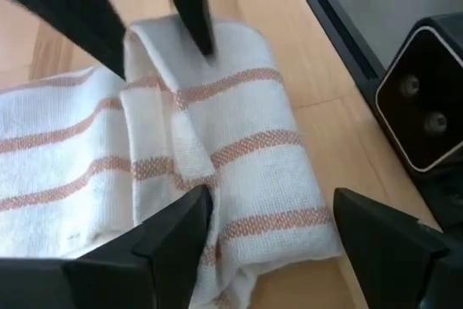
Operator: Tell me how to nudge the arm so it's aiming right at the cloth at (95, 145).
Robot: left: 8.2 cm / up: 1.6 cm
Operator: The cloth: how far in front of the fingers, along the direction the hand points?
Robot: about 2.8 cm
